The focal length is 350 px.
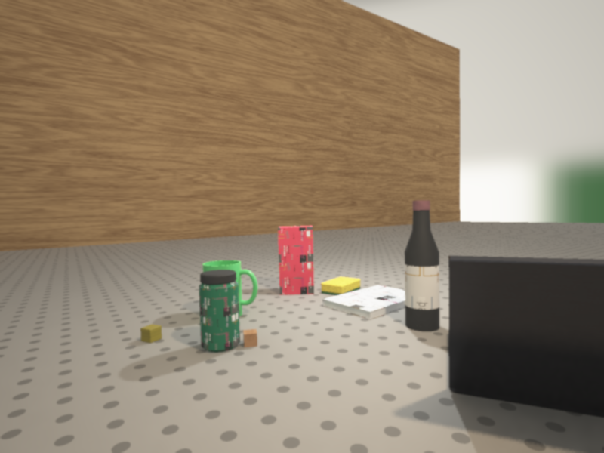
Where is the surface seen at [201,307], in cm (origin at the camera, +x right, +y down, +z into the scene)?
(-15.6, 12.7, 54.4)

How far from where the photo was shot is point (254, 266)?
4.575 feet

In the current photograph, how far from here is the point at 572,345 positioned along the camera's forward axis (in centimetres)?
32.1

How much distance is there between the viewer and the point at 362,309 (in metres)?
0.704

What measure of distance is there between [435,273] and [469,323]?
27.2 cm

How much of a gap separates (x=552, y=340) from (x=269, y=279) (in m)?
0.856

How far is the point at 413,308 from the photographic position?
61.9 cm

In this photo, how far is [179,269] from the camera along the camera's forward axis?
1.365m

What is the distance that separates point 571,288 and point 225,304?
0.429 metres

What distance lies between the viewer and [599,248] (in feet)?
5.471

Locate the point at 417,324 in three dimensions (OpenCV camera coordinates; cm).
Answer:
(20.5, 17.3, 61.5)

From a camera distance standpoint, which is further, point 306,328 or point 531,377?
point 306,328

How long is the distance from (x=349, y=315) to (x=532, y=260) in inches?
18.20

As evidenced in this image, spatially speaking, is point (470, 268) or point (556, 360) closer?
point (470, 268)

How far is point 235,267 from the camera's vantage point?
0.715 meters

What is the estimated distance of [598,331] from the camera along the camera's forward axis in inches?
12.03

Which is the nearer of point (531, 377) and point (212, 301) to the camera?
point (531, 377)

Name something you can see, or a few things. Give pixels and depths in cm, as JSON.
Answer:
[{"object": "block", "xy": [151, 333], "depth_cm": 58.9}, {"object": "bottle", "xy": [421, 273], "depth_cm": 60.8}, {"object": "book", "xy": [368, 301], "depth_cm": 76.0}, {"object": "jar", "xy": [219, 310], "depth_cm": 53.5}]
